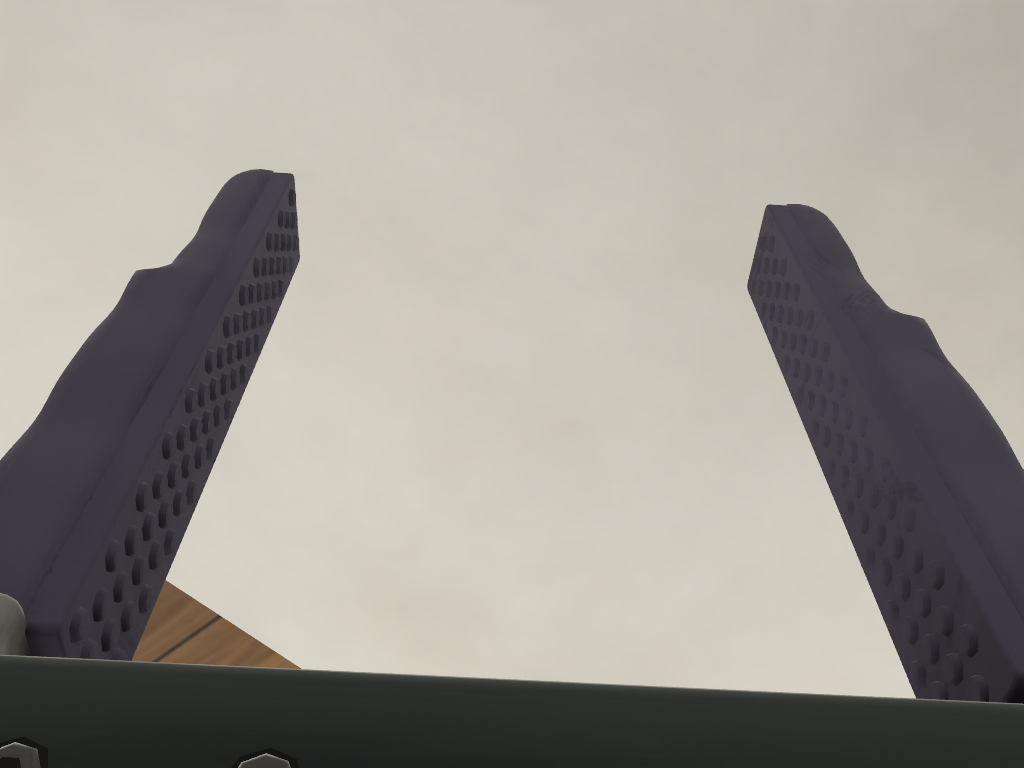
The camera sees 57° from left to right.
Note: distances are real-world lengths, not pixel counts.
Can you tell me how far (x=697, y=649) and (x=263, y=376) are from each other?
0.295 meters

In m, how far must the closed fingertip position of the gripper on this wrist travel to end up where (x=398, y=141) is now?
0.224

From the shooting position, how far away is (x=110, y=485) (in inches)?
3.64

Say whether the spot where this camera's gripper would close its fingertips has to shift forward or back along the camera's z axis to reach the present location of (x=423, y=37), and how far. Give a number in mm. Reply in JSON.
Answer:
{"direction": "forward", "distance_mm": 184}

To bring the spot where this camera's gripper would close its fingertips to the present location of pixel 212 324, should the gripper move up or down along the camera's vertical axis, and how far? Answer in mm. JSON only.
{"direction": "down", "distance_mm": 20}

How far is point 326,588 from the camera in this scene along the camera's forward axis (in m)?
0.519

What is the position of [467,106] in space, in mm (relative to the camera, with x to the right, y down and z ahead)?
(-17, -108, 365)

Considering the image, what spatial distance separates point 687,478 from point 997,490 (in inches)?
14.78

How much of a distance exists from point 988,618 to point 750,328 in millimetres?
345

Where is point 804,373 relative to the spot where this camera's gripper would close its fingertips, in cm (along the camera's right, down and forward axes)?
(4.0, 2.5, -3.0)

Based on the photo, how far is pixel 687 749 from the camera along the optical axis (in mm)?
60

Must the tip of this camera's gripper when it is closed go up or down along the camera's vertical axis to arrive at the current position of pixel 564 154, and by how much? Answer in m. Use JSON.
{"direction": "up", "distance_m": 0.065}

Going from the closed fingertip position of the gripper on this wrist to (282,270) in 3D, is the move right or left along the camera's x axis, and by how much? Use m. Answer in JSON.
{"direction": "left", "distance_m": 0.040}

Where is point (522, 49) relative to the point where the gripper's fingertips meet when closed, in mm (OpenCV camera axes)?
(1, -99, 187)

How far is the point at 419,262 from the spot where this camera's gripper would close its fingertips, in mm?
243

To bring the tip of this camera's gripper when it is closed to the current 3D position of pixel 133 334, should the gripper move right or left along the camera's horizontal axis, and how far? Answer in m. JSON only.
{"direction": "left", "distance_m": 0.049}

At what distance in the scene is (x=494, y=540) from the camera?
49.7 cm

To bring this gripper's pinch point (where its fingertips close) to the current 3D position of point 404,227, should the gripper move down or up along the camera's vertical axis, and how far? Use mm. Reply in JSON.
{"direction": "up", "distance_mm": 39}

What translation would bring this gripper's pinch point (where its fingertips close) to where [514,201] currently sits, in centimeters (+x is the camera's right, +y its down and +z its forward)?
(-0.2, -4.9, 22.1)

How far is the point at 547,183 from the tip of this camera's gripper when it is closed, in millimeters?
224
